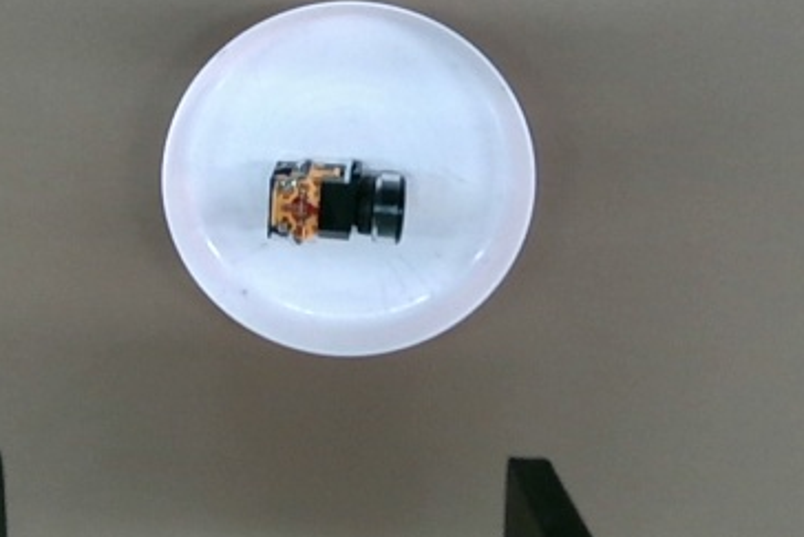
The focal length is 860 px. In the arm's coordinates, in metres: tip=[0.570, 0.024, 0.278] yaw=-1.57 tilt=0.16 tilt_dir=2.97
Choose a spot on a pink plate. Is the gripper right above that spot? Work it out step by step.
Pink plate: pixel (458, 89)
Going straight down, the gripper lands at: (306, 138)
Gap right in the picture: about 0.075 m
Gap up in the picture: about 0.025 m
Picture right, in the arm's axes = (cos(yaw), sin(yaw)) = (cos(-1.57), sin(-1.57)) = (0.001, -1.000)
Picture up, in the arm's axes = (-sin(yaw), cos(yaw)) = (1.000, 0.001)
Move = gap right * picture right + gap up * picture up = 0.075 * (0.001, -1.000) + 0.025 * (1.000, 0.001) = (0.025, -0.075) m
Goal = tip + move = (0.570, 0.024) + (0.025, -0.075) = (0.595, -0.051) m
Distance to move = sqrt(0.025^2 + (-0.075)^2) = 0.079 m
Lined up (within 0.02 m)? 0.079 >= 0.02, so no
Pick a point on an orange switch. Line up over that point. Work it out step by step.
Orange switch: pixel (330, 204)
Going straight down, the gripper lands at: (306, 138)
Gap right in the picture: about 0.012 m
Gap up in the picture: about -0.026 m
Picture right, in the arm's axes = (cos(yaw), sin(yaw)) = (cos(-1.57), sin(-1.57)) = (0.001, -1.000)
Picture up, in the arm's axes = (-sin(yaw), cos(yaw)) = (1.000, 0.001)
Move = gap right * picture right + gap up * picture up = 0.012 * (0.001, -1.000) + (-0.026) * (1.000, 0.001) = (-0.026, -0.012) m
Goal = tip + move = (0.570, 0.024) + (-0.026, -0.012) = (0.544, 0.012) m
Distance to move = sqrt((-0.026)^2 + (-0.012)^2) = 0.029 m
Lined up before the move (within 0.02 m)? 0.029 >= 0.02, so no
